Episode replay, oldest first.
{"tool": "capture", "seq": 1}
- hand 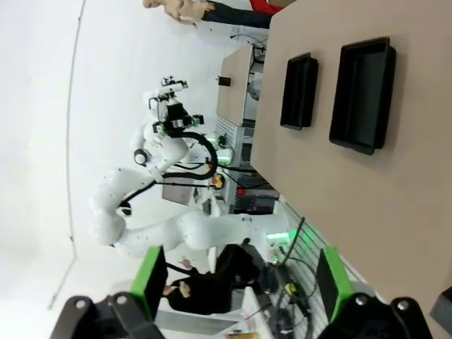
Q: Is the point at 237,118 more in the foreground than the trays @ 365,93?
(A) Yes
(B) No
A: (B) No
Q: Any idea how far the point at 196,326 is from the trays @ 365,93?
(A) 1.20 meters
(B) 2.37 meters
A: (A) 1.20 meters
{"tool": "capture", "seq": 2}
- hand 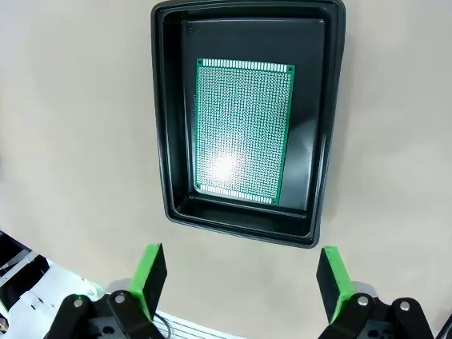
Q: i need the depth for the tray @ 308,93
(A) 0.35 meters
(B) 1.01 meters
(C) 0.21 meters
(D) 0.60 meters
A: (C) 0.21 meters
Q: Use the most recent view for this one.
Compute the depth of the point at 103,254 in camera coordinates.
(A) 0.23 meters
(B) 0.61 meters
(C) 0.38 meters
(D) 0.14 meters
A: (C) 0.38 meters
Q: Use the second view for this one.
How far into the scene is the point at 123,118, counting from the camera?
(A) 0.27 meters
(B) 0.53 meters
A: (A) 0.27 meters
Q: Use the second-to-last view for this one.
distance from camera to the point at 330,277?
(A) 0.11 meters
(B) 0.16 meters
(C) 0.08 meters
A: (A) 0.11 meters
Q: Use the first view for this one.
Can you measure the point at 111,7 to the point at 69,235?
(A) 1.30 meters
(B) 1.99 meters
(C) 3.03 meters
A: (C) 3.03 meters
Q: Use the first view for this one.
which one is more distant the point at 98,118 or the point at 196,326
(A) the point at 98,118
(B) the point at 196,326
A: (A) the point at 98,118
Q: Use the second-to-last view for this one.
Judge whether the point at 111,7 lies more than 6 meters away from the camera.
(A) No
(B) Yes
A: (A) No
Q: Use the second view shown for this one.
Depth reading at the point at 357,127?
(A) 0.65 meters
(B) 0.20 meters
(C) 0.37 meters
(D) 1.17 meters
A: (B) 0.20 meters
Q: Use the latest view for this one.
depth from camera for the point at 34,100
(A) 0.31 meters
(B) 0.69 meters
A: (A) 0.31 meters
